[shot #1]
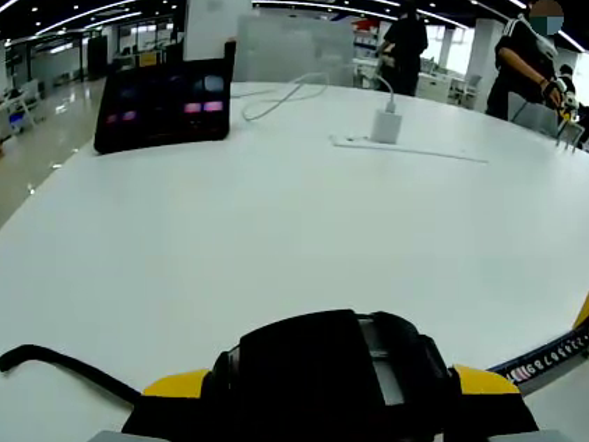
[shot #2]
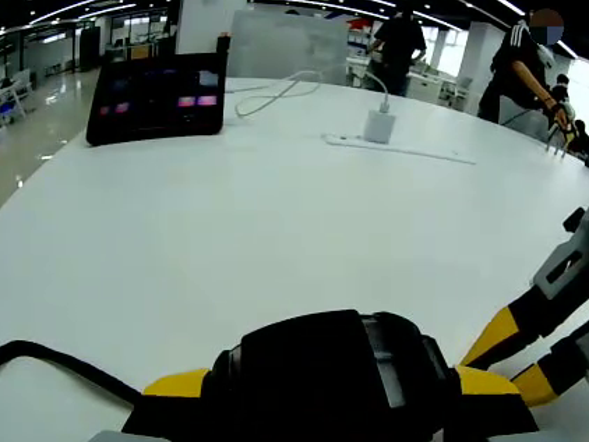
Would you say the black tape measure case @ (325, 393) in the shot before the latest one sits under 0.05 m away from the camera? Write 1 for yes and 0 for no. 0
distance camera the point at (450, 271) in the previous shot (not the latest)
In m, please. approx. 0.225 m
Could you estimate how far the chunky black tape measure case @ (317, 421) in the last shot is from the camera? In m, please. approx. 0.061 m
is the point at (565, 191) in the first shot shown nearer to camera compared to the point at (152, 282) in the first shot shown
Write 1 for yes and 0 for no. 0
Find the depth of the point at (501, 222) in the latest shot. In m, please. approx. 0.315 m
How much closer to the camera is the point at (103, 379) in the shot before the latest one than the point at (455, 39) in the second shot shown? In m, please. 4.568 m
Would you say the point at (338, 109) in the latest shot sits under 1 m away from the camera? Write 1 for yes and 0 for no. 1
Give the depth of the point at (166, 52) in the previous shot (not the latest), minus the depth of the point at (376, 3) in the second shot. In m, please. -0.631 m
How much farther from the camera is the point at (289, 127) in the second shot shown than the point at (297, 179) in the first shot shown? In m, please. 0.153 m
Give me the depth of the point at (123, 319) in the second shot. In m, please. approx. 0.162 m
